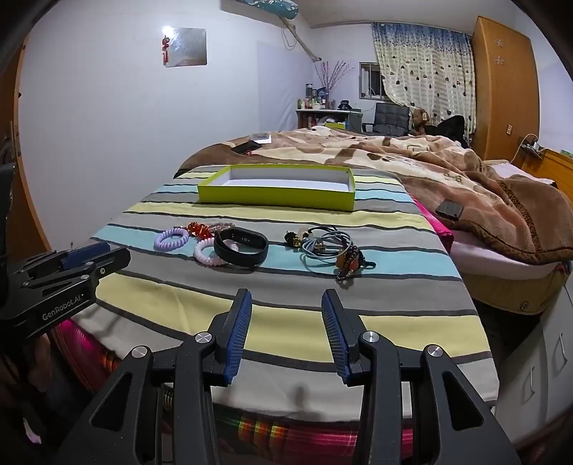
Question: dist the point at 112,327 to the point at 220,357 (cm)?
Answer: 17.2 centimeters

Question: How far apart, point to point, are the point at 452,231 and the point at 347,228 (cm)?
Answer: 39.9 centimeters

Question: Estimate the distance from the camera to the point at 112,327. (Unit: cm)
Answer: 15.3 centimeters

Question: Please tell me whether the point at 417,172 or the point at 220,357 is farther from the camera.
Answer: The point at 417,172

